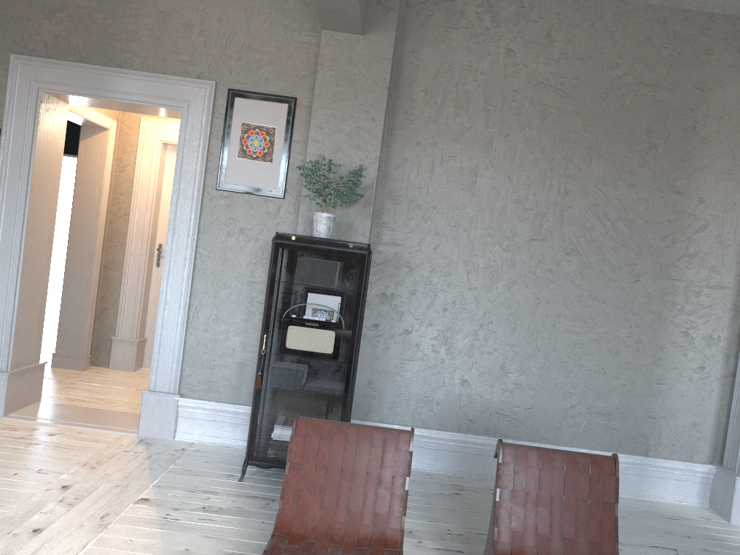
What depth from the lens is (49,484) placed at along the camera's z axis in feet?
11.3

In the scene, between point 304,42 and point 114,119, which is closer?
point 304,42

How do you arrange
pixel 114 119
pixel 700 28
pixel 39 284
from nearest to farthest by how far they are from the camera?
pixel 700 28 → pixel 39 284 → pixel 114 119

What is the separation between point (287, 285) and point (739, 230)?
3035 millimetres

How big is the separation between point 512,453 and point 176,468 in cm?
216

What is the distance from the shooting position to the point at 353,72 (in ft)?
13.5

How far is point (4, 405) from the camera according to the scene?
4.41 metres

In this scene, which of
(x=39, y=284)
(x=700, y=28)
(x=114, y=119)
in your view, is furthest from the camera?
(x=114, y=119)

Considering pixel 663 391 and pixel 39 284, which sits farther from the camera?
pixel 39 284

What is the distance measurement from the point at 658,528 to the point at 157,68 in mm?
4302

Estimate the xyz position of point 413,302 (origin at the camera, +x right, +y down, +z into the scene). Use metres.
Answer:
(0.30, 0.17, 4.34)

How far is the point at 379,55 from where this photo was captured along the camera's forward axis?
4097mm

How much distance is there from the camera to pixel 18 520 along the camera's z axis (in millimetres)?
3007

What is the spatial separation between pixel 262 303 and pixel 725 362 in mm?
3169

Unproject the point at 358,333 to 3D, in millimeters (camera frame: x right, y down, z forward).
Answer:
(-67, 325, 3747)

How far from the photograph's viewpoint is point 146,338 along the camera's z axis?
639 centimetres

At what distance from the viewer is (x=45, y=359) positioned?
6.29 meters

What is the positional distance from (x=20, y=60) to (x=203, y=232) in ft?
5.35

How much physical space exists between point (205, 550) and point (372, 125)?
8.54 feet

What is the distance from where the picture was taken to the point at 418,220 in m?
4.32

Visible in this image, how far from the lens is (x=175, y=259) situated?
4.37m

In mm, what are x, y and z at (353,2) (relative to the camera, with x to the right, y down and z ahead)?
(-88, -1518, 3575)
